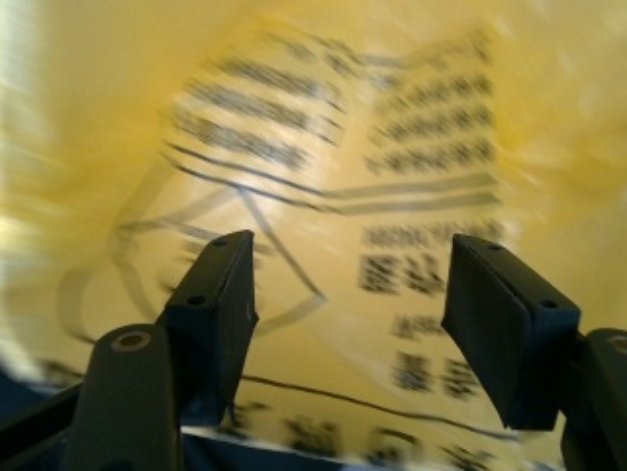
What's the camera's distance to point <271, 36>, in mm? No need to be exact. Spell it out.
Two hundred four millimetres.

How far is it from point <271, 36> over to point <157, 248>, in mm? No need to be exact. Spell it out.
One hundred twenty-five millimetres.

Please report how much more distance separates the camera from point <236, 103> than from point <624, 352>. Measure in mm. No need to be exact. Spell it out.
One hundred forty-seven millimetres.

